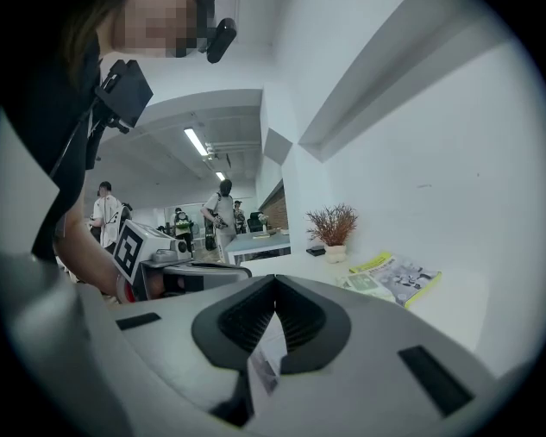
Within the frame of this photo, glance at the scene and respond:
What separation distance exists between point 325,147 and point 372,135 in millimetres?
372

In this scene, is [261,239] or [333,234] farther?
[261,239]

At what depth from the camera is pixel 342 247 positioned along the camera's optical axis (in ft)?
1.756

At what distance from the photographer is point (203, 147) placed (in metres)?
2.858

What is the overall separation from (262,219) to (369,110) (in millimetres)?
1946

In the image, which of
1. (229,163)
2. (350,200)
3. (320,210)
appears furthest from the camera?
(229,163)

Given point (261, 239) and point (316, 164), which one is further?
point (261, 239)

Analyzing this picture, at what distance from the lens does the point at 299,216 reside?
86.8cm

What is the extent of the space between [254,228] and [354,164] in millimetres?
2848

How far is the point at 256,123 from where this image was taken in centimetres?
260.9

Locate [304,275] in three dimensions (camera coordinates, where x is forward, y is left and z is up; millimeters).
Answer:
(485, -125, -225)

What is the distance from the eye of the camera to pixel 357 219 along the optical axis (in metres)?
0.591

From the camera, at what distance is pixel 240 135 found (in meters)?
2.986

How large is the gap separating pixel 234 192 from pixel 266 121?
162.91 inches

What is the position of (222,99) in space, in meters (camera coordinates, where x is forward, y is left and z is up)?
(0.961, 0.492, 1.155)

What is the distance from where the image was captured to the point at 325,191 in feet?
2.673

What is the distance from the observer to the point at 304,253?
2.450 feet

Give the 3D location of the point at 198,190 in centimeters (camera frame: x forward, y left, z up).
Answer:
(449.9, 279.5, 106.1)

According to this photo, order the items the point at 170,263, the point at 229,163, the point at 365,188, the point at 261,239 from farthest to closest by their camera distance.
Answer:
the point at 229,163
the point at 261,239
the point at 365,188
the point at 170,263

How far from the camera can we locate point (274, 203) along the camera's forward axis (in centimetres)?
278.2

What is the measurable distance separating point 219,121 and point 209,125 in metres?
0.275

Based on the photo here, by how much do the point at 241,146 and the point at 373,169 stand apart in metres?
3.416

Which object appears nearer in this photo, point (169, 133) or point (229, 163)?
point (169, 133)
